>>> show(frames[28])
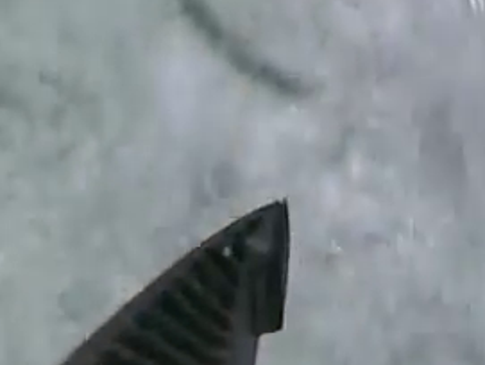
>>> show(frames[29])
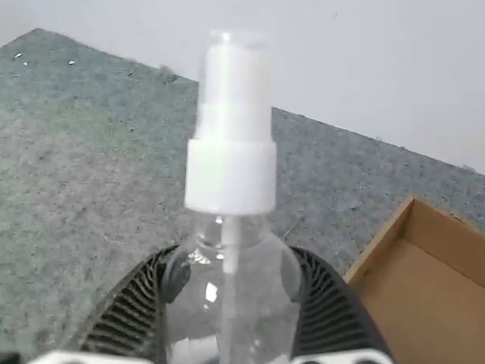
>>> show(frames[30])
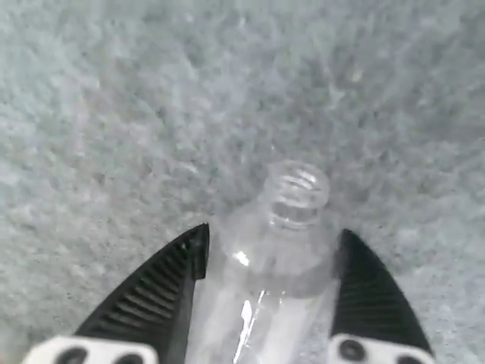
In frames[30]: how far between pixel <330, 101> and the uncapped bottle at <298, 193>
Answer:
Straight line: 3.3 cm.
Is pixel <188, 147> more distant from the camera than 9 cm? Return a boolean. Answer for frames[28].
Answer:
true
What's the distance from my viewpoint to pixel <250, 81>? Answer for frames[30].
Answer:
I'd say 11.0 cm.
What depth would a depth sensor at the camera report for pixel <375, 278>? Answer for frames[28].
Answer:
Looks like 18.7 cm.
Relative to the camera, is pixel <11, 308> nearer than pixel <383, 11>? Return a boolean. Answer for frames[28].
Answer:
false
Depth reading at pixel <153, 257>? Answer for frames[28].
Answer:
Pixel <153, 257> sits about 18.9 cm away.
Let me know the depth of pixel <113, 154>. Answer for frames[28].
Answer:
About 18.4 cm from the camera.
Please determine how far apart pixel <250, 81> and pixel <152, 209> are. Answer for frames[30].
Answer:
Somewhere around 6.5 cm.
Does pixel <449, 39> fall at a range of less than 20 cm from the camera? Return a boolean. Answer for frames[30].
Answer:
true
